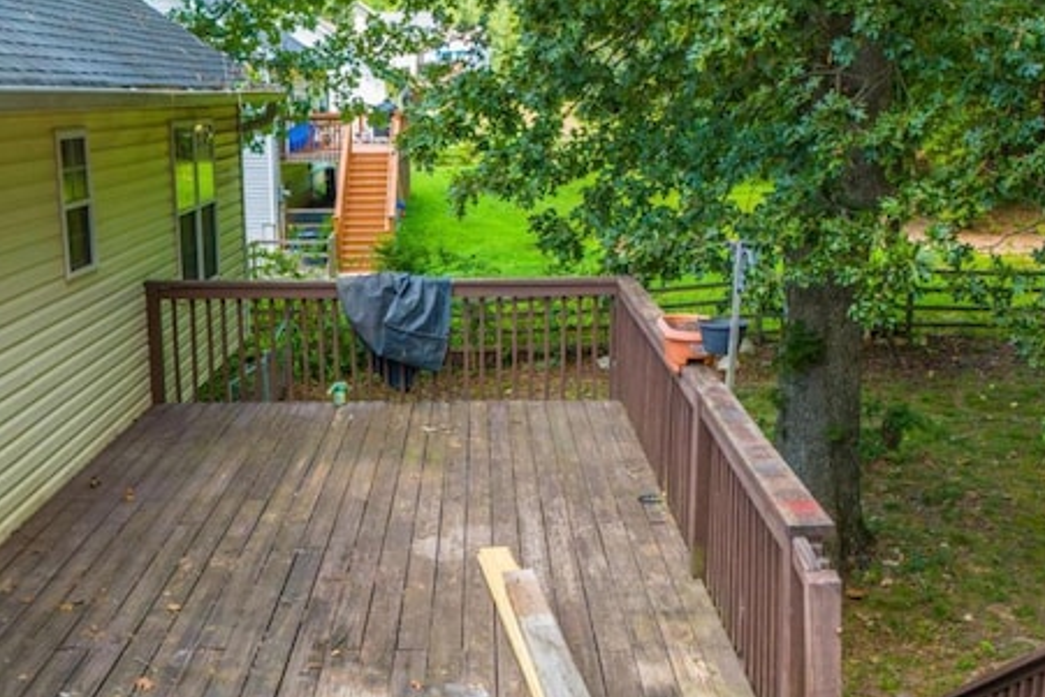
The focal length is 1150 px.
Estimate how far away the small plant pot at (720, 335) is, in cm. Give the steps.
Opposite edges: (699, 328), (746, 328)
True span ~ 20.9 cm
Apparent span = 746 - 699 = 47 px
Distance from the camera = focal length * true span / apparent span = 1150 * 20.9 / 47 = 511.4 cm
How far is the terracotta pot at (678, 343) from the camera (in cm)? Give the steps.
Opposite edges: (680, 313), (680, 373)
True span ~ 27.2 cm
Apparent span = 373 - 313 = 60 px
Distance from the camera = focal length * true span / apparent span = 1150 * 27.2 / 60 = 521.3 cm
